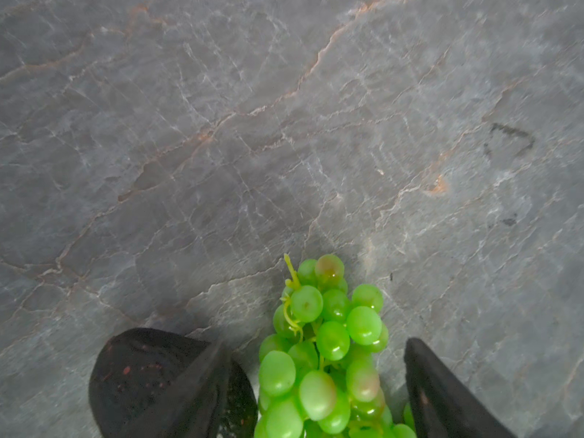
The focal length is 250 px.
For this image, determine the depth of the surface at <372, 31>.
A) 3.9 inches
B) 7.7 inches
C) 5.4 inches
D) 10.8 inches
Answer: B
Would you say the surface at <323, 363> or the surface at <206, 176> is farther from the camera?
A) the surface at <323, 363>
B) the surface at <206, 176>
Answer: B
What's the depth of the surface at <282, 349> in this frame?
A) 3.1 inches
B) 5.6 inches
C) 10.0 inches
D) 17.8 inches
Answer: B
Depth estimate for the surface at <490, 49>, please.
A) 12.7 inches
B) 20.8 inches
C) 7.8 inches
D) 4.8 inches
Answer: C
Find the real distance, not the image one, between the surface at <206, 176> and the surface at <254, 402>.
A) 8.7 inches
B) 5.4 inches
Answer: B
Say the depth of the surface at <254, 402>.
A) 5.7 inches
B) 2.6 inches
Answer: A
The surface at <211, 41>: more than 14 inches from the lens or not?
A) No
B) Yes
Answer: A
